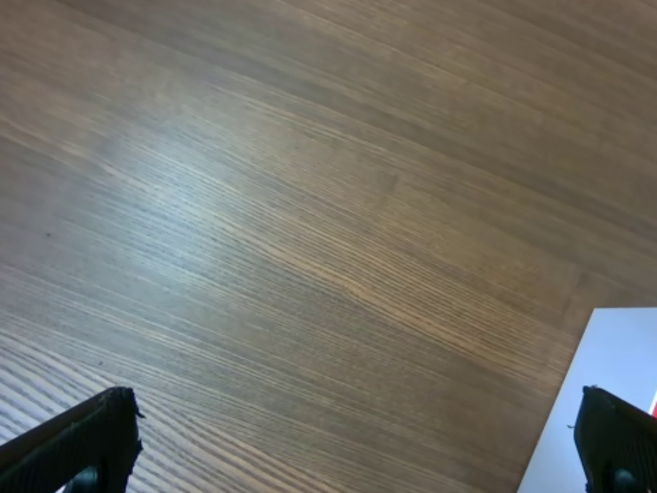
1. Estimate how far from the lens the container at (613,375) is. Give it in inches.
11.1 inches
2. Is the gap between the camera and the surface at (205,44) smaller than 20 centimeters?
nope
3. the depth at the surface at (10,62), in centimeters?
35.2 centimeters
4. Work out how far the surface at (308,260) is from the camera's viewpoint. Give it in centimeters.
33.8 centimeters
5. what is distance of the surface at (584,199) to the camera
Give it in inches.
14.0 inches
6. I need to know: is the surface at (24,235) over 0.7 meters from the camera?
nope
